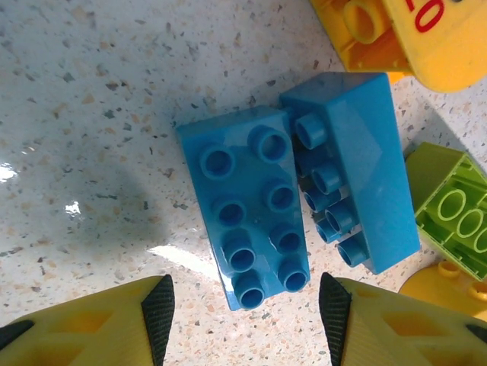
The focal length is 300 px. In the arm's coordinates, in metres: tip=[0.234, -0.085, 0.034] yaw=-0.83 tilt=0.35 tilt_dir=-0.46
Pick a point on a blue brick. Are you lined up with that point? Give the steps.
Blue brick: at (239, 152)
Where the gripper would land: (243, 282)
Error right in the picture ≈ 0.000 m
Error up in the picture ≈ 0.043 m
Picture right, in the arm's axes = (cos(yaw), sin(yaw)) = (cos(-0.83), sin(-0.83)) = (0.675, -0.738)
Picture up, in the arm's axes = (-sin(yaw), cos(yaw)) = (0.738, 0.675)
Move = error right × picture right + error up × picture up = 0.000 × (0.675, -0.738) + 0.043 × (0.738, 0.675) = (0.032, 0.029) m
New position = tip + move = (0.234, -0.085) + (0.032, 0.029) = (0.266, -0.056) m
Distance to move = √(0.032² + 0.029²) = 0.043 m
Lined up (within 0.02 m)? 0.043 ≥ 0.02, so no
